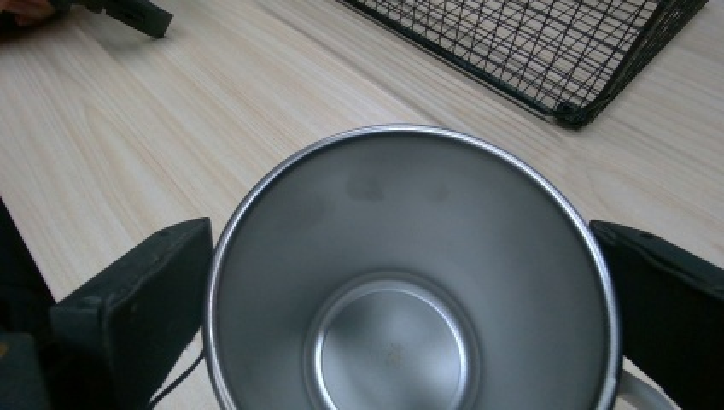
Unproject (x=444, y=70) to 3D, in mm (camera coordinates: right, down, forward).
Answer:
(61, -97, 266)

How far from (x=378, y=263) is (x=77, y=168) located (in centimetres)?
22.1

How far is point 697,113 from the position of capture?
0.237 meters

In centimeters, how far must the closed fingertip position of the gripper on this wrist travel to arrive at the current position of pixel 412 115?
15.0

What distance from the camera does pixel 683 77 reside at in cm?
25.6

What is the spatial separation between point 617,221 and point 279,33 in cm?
27.0

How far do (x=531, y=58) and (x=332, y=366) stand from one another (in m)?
0.259

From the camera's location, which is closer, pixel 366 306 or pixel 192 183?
pixel 366 306

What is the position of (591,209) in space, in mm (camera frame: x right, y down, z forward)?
(127, 2, 202)

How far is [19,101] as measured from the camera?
0.261m

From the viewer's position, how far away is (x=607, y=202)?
204 mm

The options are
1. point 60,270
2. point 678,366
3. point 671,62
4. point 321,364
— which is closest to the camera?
point 678,366

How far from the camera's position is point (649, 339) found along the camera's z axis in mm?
69

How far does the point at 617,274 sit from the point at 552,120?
0.624 feet

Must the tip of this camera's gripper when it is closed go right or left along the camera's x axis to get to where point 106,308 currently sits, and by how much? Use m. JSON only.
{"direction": "left", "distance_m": 0.046}

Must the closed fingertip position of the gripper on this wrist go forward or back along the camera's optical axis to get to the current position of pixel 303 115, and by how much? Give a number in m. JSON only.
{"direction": "forward", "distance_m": 0.134}

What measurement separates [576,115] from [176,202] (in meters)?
0.244

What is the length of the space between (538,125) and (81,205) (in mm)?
281

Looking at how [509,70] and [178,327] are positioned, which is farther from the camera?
[509,70]

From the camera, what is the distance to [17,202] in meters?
0.215

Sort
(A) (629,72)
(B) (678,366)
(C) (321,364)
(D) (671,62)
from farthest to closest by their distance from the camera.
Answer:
(D) (671,62), (A) (629,72), (C) (321,364), (B) (678,366)

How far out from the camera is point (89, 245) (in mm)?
199

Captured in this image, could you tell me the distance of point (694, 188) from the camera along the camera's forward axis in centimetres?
20.7

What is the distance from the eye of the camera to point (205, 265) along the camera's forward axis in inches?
3.12

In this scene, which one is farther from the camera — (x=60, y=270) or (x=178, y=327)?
(x=60, y=270)

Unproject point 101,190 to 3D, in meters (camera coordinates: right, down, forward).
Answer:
(-0.154, -0.009, 0.218)

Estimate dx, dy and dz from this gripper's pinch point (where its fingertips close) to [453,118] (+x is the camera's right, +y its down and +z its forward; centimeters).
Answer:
(5.1, -6.5, 12.9)
